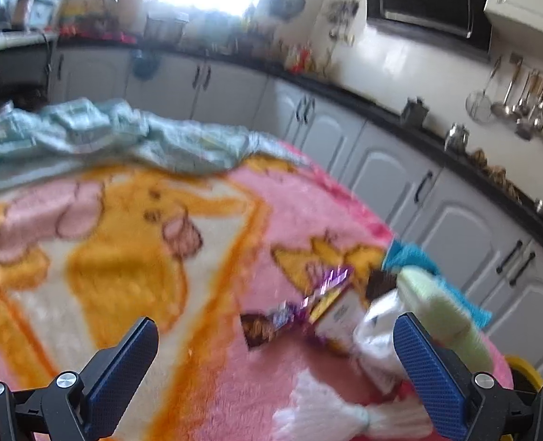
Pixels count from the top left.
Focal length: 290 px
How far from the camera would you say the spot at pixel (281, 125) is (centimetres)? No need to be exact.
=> 160
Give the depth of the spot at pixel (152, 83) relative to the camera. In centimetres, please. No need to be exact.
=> 135
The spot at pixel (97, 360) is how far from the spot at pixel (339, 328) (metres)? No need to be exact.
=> 0.20
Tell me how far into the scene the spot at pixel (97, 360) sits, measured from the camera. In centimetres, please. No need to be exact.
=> 7
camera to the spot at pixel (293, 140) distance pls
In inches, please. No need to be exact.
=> 60
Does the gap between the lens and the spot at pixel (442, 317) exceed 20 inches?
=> no
